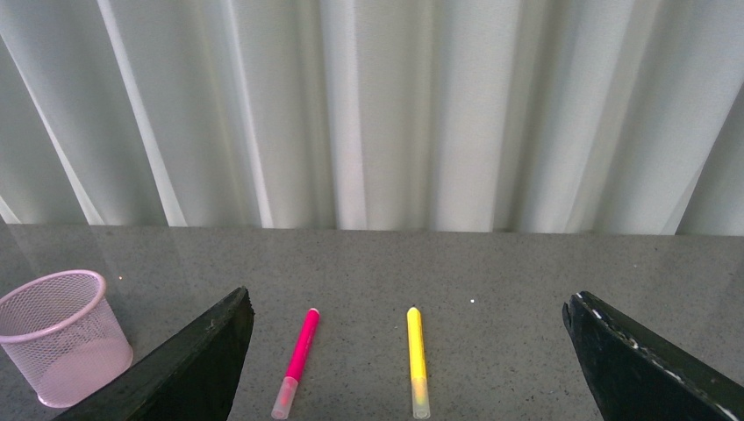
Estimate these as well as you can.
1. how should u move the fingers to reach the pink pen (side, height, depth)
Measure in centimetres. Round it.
9 left, 26 down and 16 forward
